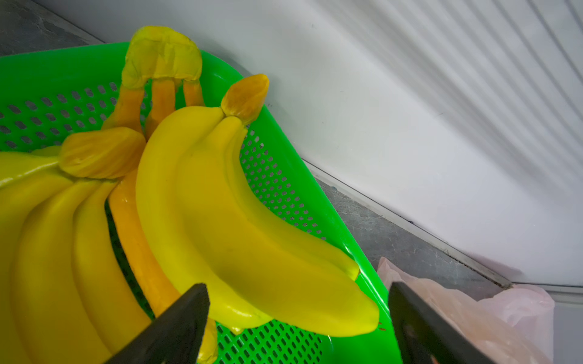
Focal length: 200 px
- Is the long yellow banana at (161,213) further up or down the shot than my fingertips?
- Up.
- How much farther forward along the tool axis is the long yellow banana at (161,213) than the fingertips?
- 3.6 centimetres.
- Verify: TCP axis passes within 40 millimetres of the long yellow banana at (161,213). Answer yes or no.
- No.
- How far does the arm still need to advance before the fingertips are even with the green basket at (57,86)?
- 8.0 centimetres.
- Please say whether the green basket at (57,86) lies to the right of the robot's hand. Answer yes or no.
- No.
